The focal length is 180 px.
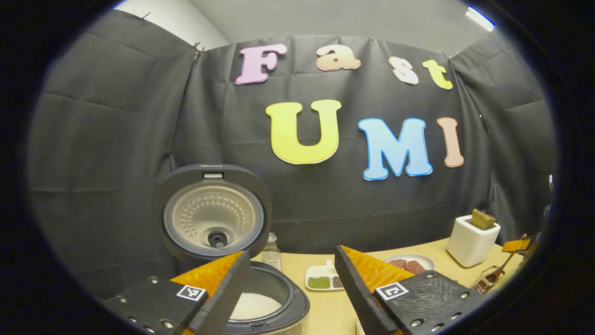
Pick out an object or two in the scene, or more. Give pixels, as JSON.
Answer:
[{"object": "open rice cooker", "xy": [264, 309]}]

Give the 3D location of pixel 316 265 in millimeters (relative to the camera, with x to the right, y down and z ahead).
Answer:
(80, 464, 637)

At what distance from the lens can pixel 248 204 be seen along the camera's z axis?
0.376 meters

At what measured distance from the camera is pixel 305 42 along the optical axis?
0.870m

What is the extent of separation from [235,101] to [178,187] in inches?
30.38

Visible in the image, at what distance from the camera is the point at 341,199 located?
2.589 ft

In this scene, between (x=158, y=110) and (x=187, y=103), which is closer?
(x=158, y=110)

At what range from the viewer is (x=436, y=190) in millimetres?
727

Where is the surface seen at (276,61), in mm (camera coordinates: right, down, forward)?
(-125, -717, 885)

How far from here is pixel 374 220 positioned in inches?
30.14

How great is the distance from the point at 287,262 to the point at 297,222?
0.720ft

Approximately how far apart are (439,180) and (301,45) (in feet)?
3.967

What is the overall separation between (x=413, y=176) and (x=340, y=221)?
17.35 inches

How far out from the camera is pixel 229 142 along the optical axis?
2.793ft

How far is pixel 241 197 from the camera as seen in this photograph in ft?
1.187

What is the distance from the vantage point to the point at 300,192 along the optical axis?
806mm
